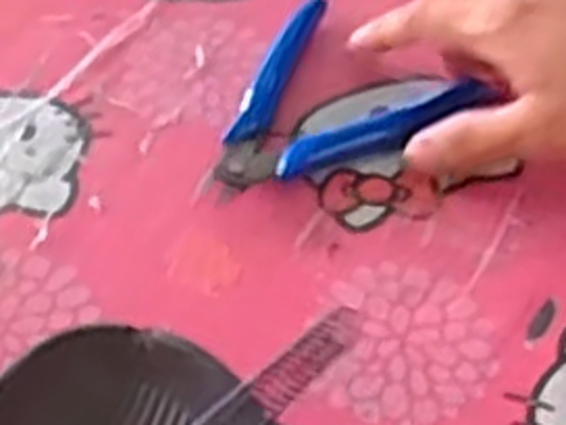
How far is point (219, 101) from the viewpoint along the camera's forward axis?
1.700 ft

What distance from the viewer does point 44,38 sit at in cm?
54.3

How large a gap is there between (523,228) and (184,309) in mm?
125

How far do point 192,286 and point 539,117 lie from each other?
5.13 inches

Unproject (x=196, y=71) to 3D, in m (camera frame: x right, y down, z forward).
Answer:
(-0.035, -0.056, 0.531)

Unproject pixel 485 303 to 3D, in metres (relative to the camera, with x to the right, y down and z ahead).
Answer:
(0.068, 0.031, 0.453)

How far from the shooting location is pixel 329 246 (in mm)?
466

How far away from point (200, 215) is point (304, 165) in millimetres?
43

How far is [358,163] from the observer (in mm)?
494

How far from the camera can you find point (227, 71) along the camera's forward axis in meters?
0.532

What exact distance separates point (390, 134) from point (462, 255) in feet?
0.189

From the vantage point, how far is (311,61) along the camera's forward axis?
546 mm

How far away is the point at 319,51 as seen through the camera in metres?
0.550

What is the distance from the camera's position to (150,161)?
492 mm

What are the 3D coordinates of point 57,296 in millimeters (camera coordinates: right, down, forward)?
(-77, 29, 447)

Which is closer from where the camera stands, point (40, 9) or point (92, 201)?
point (92, 201)

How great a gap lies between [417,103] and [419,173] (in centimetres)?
3.6

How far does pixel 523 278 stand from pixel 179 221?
121 millimetres

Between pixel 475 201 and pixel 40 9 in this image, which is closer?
pixel 475 201

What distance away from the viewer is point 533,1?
18.34 inches
